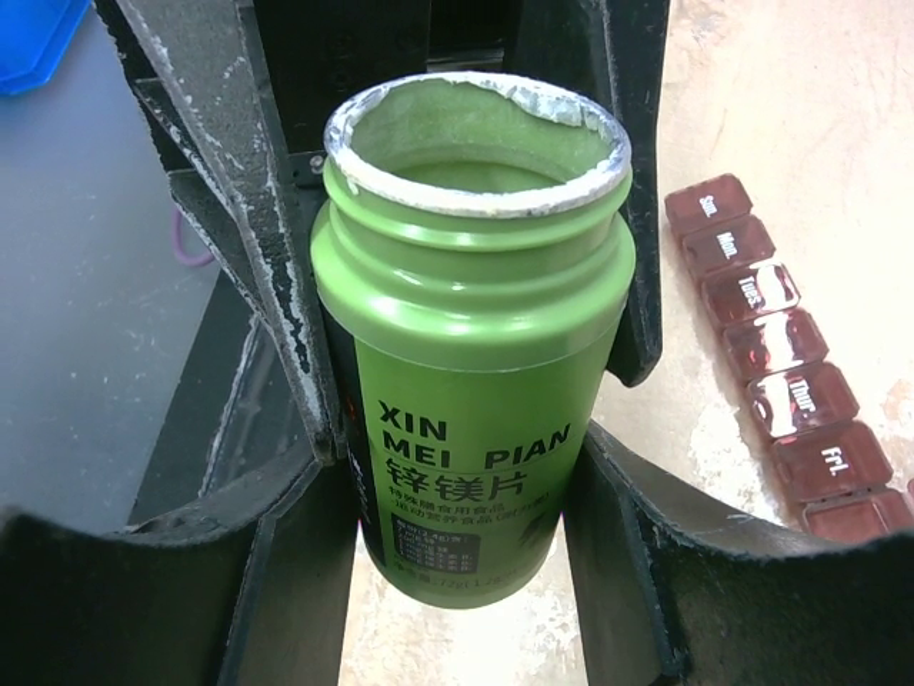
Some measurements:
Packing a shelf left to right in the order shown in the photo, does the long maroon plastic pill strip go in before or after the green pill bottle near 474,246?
After.

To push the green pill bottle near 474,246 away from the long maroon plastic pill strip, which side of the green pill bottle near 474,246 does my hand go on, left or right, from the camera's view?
Right.

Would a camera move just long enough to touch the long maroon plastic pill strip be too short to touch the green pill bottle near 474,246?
No.

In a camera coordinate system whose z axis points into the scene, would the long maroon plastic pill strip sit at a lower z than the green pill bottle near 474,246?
No.

